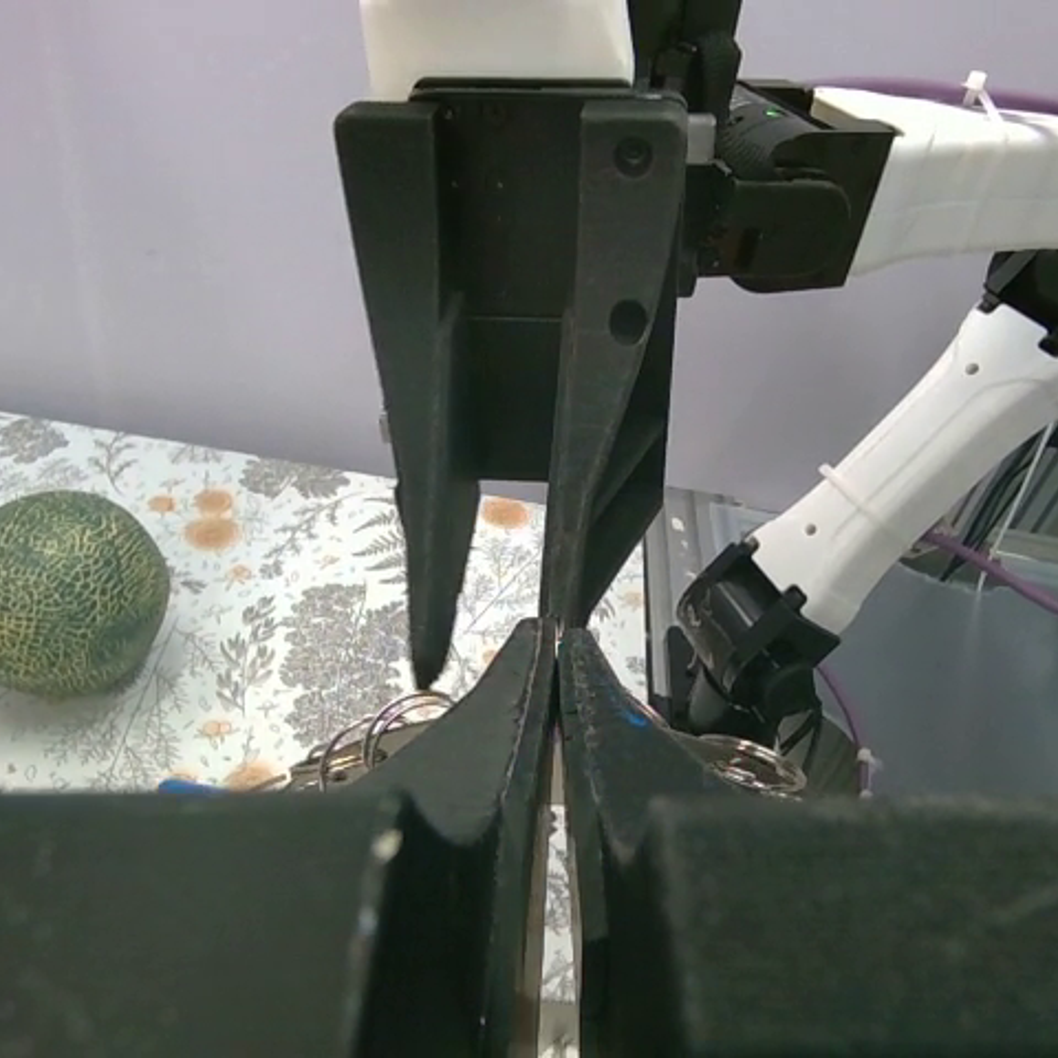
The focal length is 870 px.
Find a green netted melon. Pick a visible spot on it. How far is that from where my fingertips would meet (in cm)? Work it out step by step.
Where the fingertips would meet: pixel (556, 641), depth ≈ 14.9 cm
Green netted melon: pixel (56, 585), depth ≈ 46.2 cm
Forward = object depth - fingertip depth = 46.2 - 14.9 = 31.3 cm
Right of the fingertips ≈ -27.2 cm
Down from the fingertips ≈ 0.8 cm
Total distance = sqrt(forward^2 + right^2 + down^2) = sqrt(31.3^2 + (-27.2)^2 + 0.8^2) = 41.5 cm
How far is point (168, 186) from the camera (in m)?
0.663
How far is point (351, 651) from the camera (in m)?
0.604
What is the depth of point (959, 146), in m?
0.320
